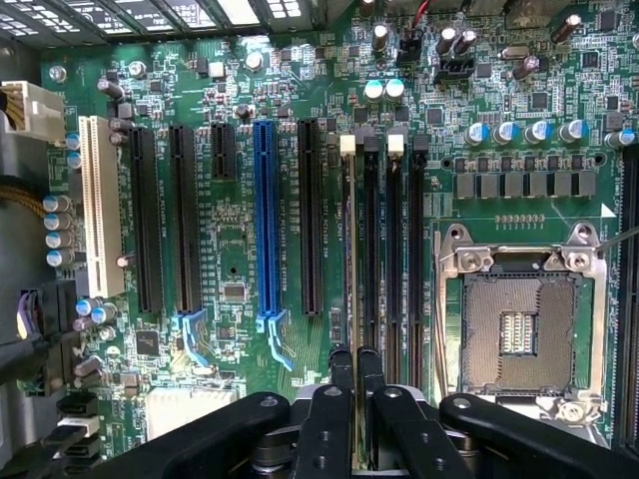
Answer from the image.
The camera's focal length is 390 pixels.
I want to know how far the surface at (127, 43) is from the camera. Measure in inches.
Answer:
approximately 7.6 inches
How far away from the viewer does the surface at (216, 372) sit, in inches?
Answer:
approximately 7.9 inches
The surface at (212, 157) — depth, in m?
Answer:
approximately 0.184 metres
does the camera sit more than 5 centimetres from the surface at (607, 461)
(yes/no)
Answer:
yes
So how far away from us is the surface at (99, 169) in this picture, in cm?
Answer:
approximately 18.1 centimetres
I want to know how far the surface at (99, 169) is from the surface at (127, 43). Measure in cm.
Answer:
approximately 6.6 centimetres
